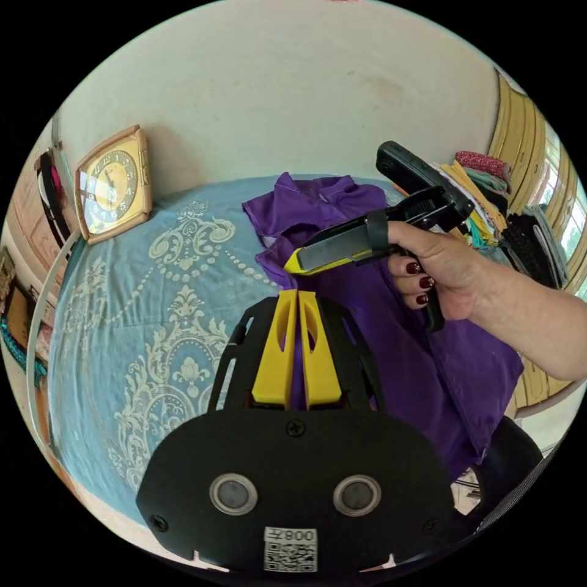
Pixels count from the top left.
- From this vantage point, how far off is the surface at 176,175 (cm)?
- 39.7 centimeters.
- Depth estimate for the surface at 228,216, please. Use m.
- 0.362 meters.
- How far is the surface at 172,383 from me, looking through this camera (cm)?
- 18.1 centimeters.
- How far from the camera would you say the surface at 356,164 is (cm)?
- 53.4 centimeters.
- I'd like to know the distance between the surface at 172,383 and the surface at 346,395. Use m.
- 0.238 meters.
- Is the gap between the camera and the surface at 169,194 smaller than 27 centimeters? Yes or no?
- No.
